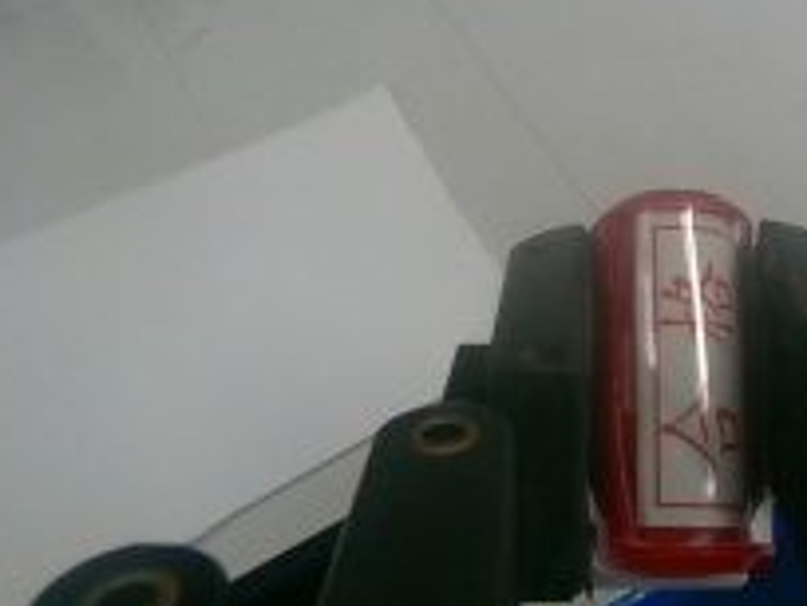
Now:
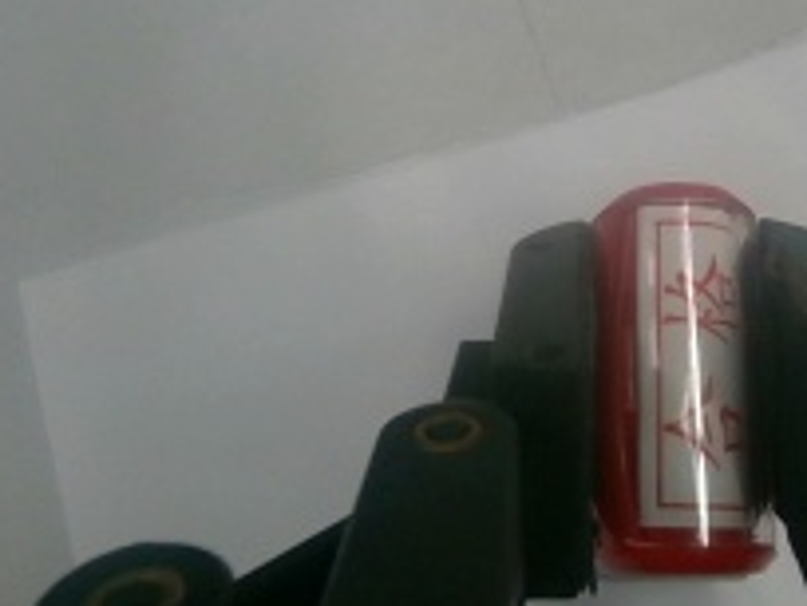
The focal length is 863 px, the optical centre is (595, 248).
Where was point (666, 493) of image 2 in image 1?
moved
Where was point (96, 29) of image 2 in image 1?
out of view
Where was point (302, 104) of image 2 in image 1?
[66, 176]
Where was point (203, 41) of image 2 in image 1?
[4, 154]
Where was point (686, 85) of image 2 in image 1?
[289, 132]
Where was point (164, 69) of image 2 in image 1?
out of view
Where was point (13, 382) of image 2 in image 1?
out of view
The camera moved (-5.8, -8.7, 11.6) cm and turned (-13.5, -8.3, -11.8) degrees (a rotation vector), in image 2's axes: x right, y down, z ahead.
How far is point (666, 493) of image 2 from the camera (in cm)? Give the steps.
In image 1: it moved, so can't triangulate
Depth by eye ≈ 8.6 cm
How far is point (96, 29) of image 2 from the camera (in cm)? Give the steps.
In image 1: out of view, so can't triangulate
Depth by eye ≈ 15.0 cm
